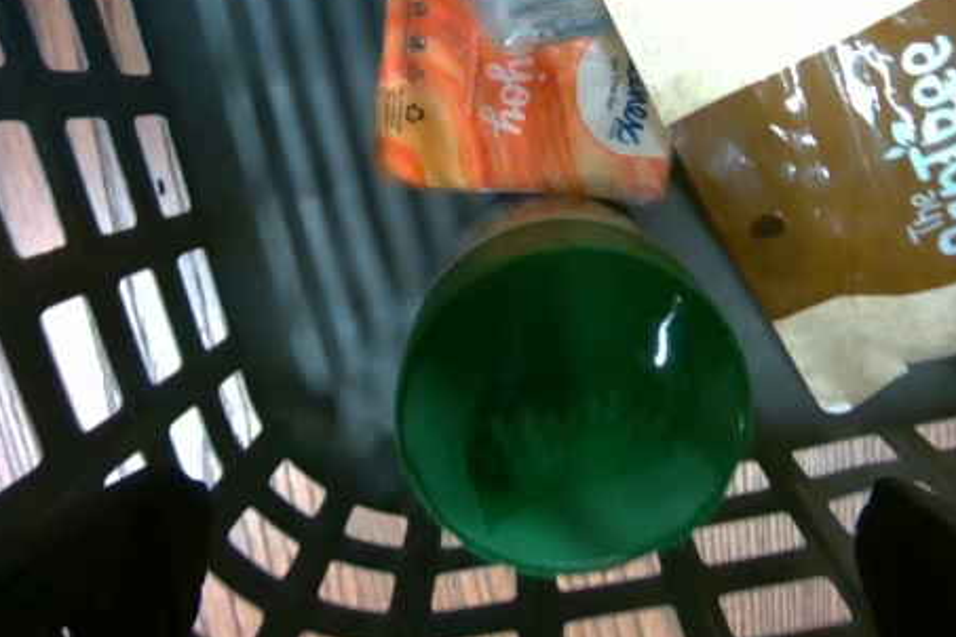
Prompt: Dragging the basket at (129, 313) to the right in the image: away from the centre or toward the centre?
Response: Toward the centre

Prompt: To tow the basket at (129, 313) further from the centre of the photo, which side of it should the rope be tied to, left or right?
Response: Left

